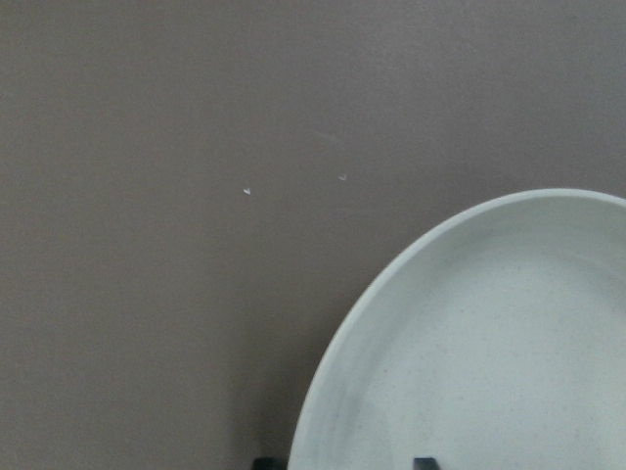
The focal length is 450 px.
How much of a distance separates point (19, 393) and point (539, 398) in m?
0.181

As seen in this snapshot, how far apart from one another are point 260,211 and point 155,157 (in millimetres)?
40

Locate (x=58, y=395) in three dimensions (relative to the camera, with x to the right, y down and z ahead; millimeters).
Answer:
(-79, 49, 141)

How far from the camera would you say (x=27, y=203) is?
0.477ft

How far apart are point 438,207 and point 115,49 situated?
0.131m

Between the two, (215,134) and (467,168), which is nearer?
(215,134)

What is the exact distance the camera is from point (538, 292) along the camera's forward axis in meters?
0.176

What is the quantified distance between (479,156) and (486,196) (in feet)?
0.055

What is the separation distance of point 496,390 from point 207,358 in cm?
10.7

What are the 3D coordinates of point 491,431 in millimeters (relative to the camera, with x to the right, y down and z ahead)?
(66, 72, 168)

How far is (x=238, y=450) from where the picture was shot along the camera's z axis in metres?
0.151

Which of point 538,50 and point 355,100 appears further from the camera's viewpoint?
point 538,50

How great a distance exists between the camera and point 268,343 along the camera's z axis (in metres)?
0.157

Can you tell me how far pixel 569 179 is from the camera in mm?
194

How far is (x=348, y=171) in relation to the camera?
0.172 meters

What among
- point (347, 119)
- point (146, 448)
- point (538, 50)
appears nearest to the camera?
point (146, 448)

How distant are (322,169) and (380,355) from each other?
7.0cm

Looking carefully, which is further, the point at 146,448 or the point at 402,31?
the point at 402,31

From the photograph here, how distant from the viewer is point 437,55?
187mm

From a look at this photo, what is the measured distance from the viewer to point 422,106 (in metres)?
0.182

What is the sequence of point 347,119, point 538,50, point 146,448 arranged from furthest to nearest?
point 538,50
point 347,119
point 146,448

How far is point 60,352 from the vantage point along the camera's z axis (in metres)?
0.142

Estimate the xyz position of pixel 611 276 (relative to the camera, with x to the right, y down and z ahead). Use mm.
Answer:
(117, 15, 178)
